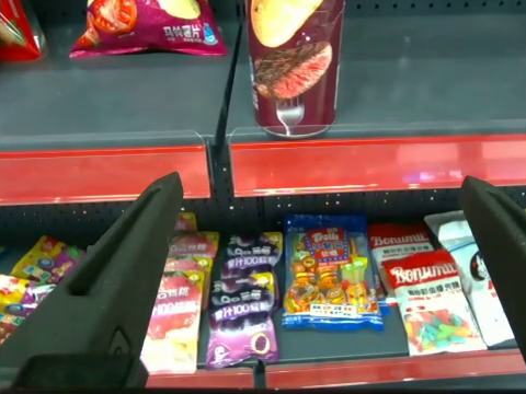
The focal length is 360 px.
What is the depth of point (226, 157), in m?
0.273
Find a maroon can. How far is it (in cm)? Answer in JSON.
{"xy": [295, 26], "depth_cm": 21.5}
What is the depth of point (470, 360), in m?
0.565
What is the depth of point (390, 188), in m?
0.280
